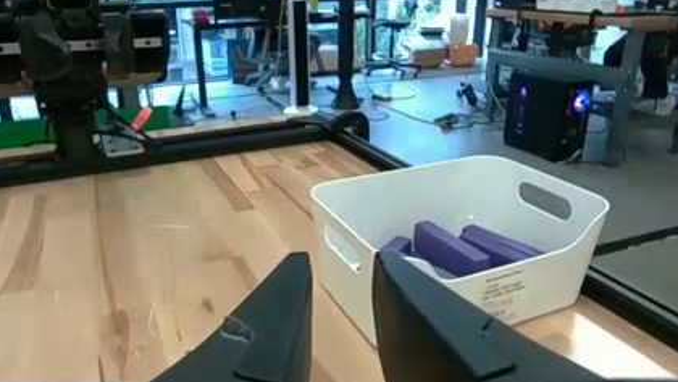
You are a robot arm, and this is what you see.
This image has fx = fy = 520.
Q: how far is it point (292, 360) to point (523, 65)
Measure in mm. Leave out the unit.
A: 3800
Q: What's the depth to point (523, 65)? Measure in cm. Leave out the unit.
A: 356.2
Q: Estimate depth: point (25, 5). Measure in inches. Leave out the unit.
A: 19.9
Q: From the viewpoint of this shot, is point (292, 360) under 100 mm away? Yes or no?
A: Yes.
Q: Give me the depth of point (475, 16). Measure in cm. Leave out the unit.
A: 534.2
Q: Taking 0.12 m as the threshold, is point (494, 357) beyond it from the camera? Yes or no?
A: No.
